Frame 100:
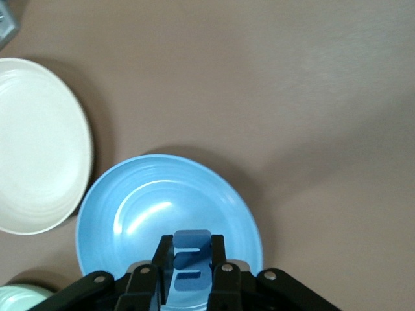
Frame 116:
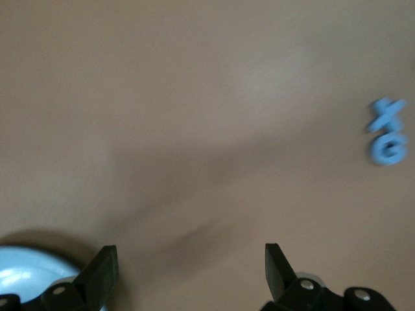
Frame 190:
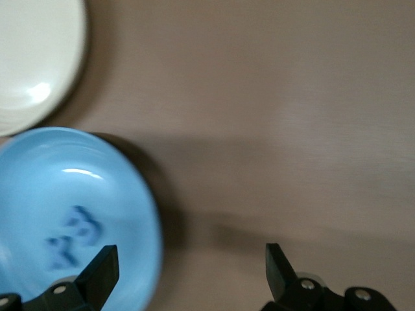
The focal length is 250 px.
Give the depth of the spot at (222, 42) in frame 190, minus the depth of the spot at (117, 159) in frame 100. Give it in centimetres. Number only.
-6.3
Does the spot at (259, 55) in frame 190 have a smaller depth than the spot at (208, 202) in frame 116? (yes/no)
yes
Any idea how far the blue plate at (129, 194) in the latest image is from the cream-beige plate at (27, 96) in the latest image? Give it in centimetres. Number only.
15.6
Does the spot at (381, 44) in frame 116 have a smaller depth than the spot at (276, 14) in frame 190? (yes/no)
no
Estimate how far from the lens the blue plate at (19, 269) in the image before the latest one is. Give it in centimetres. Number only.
25.4
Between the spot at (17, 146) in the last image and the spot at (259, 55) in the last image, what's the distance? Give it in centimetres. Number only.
23.6
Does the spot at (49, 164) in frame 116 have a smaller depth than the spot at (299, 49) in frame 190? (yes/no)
no
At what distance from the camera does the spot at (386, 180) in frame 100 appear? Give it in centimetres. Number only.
22.4
